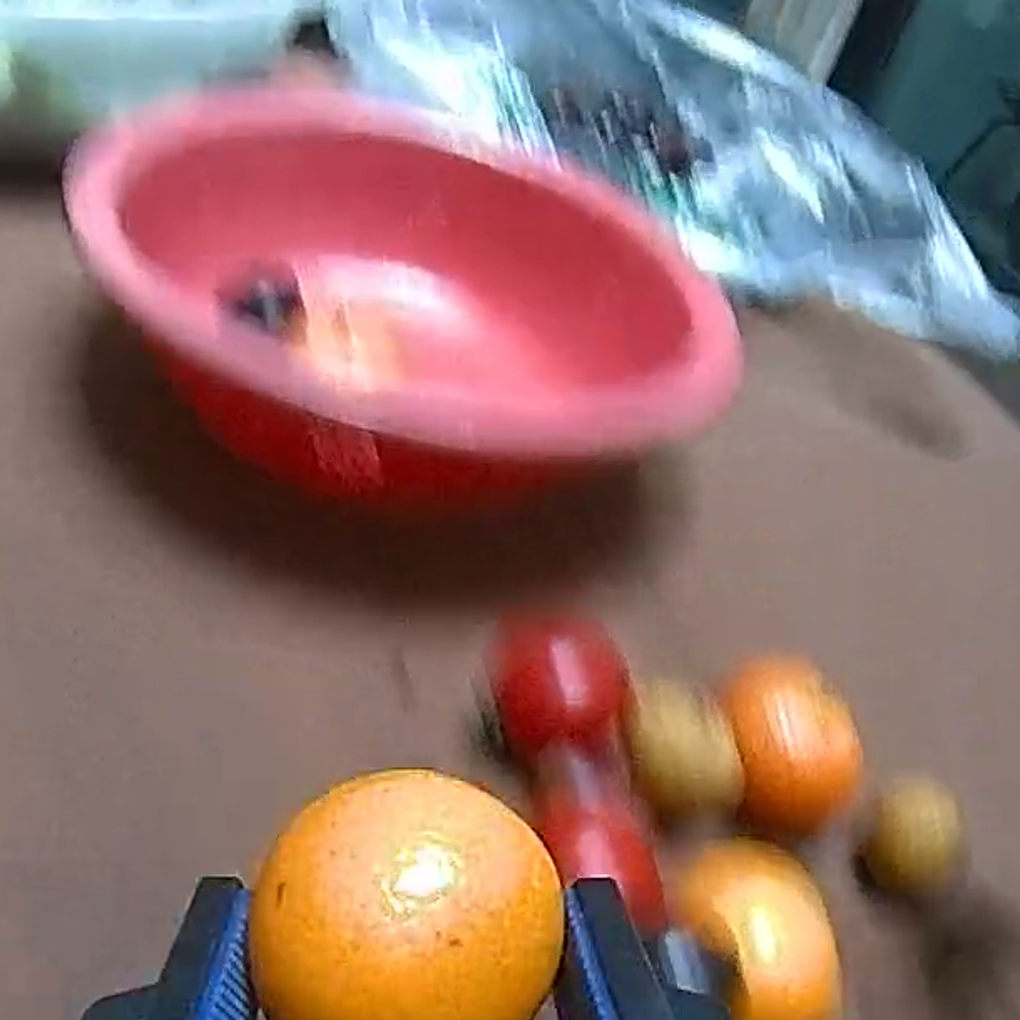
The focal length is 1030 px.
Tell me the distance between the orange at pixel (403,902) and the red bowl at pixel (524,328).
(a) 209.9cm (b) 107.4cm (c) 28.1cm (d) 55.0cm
(c) 28.1cm
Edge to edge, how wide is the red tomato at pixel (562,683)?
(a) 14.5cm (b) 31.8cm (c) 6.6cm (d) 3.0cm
(d) 3.0cm
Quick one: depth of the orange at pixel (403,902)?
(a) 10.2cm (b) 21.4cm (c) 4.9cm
(a) 10.2cm
